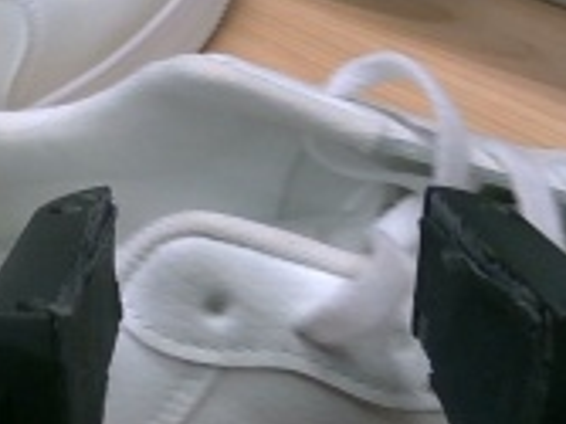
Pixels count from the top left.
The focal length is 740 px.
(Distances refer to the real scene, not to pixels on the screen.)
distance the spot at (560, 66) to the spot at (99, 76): 0.163 m
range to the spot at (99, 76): 0.260 m
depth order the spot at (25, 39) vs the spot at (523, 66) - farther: the spot at (523, 66)
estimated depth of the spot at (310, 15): 0.301 m
